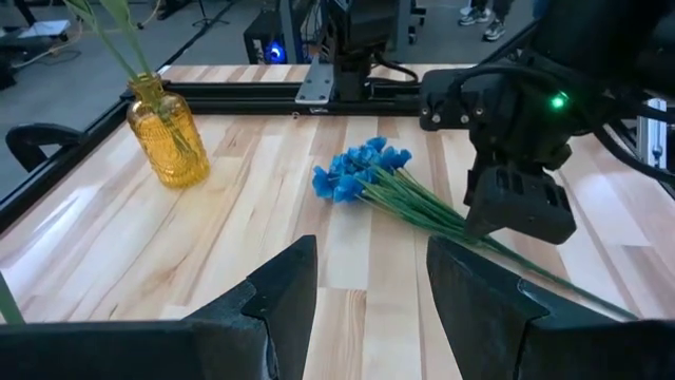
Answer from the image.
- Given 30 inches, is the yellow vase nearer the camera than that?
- Yep
